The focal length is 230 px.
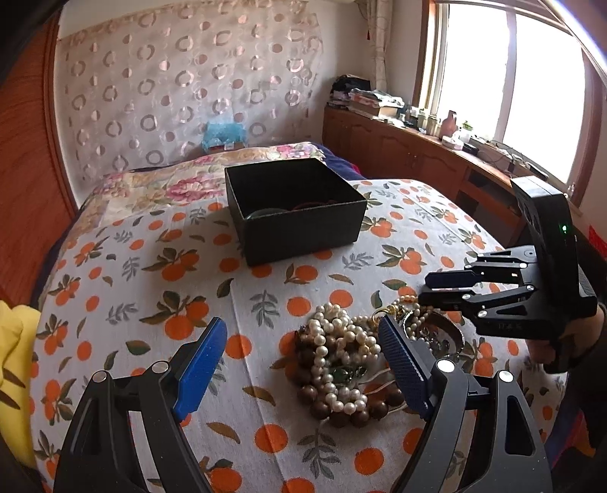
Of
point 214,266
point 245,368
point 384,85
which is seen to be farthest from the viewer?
point 384,85

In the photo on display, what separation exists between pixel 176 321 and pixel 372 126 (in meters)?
1.830

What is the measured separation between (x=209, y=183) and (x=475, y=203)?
1649 millimetres

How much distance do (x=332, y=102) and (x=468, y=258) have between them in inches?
86.68

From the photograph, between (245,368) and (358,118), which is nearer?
(245,368)

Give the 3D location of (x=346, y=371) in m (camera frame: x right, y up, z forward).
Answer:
(0.029, -0.078, 0.145)

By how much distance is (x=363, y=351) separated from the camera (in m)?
0.150

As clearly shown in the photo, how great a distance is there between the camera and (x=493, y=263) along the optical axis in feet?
0.579

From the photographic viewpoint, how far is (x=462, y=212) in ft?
1.200

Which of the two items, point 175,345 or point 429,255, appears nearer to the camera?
point 175,345

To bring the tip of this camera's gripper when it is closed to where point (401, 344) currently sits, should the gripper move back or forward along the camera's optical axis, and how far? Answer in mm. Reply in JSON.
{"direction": "back", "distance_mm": 44}

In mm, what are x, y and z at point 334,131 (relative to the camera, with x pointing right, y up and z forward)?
(291, 1187, 1945)

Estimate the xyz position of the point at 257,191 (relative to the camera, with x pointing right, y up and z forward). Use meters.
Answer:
(-0.061, 0.089, 0.299)

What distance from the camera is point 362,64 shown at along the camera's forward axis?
5.367ft

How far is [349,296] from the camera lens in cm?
20.9

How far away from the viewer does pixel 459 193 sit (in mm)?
1107

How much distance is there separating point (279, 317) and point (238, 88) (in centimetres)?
205.3

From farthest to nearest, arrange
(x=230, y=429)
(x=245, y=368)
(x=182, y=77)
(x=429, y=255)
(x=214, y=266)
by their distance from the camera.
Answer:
(x=182, y=77) > (x=429, y=255) > (x=214, y=266) > (x=245, y=368) > (x=230, y=429)

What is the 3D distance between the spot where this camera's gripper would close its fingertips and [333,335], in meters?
0.044

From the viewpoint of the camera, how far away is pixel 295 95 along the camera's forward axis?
5.653ft

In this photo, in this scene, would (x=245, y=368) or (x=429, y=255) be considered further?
(x=429, y=255)

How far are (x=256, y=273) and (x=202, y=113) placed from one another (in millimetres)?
1958

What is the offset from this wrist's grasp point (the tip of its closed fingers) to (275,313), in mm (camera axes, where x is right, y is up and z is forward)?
(-23, -11, 59)

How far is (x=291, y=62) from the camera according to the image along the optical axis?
1488 millimetres

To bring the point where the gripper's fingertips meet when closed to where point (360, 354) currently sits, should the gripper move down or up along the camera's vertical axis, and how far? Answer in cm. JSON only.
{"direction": "down", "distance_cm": 3.3}

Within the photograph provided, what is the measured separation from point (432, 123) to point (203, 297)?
5.941 feet

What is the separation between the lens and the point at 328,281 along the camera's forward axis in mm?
219
